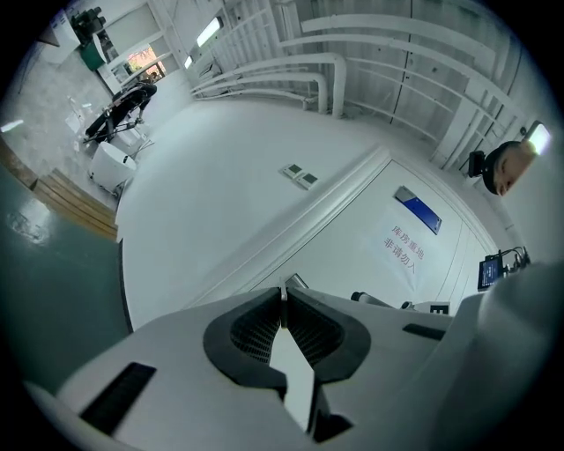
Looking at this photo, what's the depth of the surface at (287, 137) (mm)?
861 millimeters
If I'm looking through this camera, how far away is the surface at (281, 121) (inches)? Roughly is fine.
40 inches
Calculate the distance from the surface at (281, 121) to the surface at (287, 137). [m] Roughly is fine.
0.34 meters
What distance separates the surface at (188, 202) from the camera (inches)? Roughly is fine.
30 inches
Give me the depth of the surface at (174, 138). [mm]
1565 millimeters
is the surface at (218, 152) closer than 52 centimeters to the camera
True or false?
False
